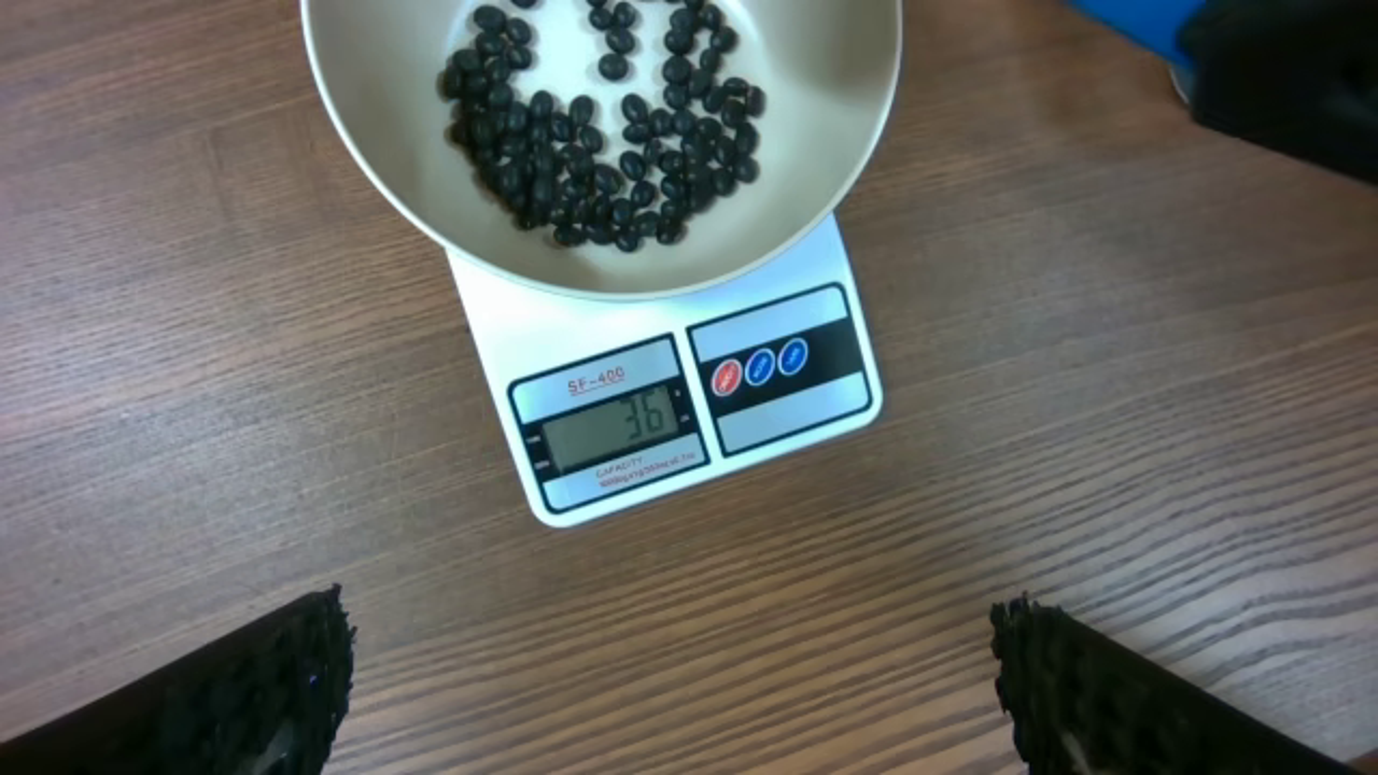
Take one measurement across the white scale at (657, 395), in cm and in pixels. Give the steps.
True size ≈ 15.2 cm
Opposite edges: (493, 397), (853, 281)
Apparent size = √((853 - 493)² + (397 - 281)²) = 378 px
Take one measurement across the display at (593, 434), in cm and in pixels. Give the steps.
True size ≈ 5.1 cm
Opposite edges: (551, 449), (673, 408)
Apparent size = √((673 - 551)² + (449 - 408)²) = 129 px
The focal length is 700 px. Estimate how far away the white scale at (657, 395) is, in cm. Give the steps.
Depth = focal length · true size / apparent size = 700 · 15.2 / 378 = 28.1 cm
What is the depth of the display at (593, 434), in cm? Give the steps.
Depth = focal length · true size / apparent size = 700 · 5.1 / 129 = 27.7 cm
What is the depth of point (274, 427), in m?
0.278
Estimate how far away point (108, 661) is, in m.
0.270
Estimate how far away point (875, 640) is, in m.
0.312
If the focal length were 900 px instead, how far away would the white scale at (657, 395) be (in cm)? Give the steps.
Depth = focal length · true size / apparent size = 900 · 15.2 / 378 = 36.2 cm
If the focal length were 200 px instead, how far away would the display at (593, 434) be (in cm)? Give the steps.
Depth = focal length · true size / apparent size = 200 · 5.1 / 129 = 7.9 cm
